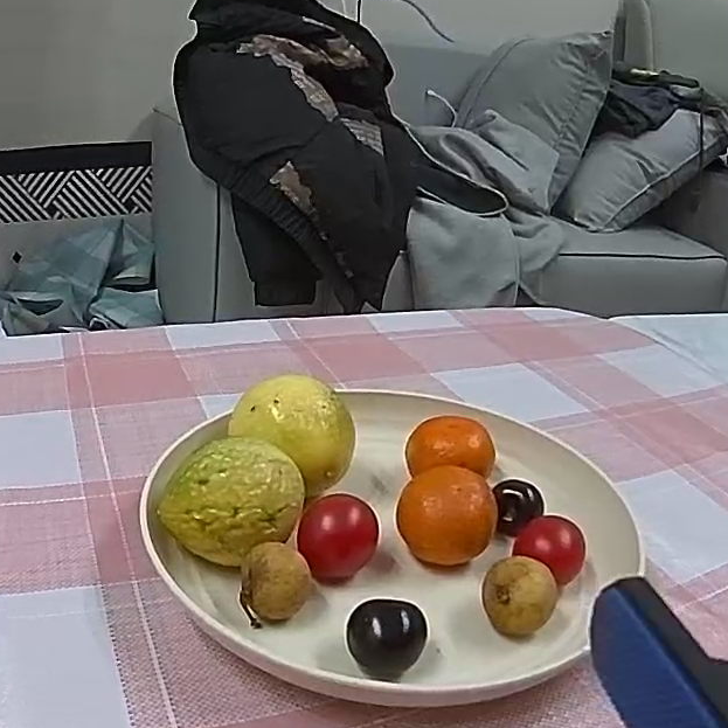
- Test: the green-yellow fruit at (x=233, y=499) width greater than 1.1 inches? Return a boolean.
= true
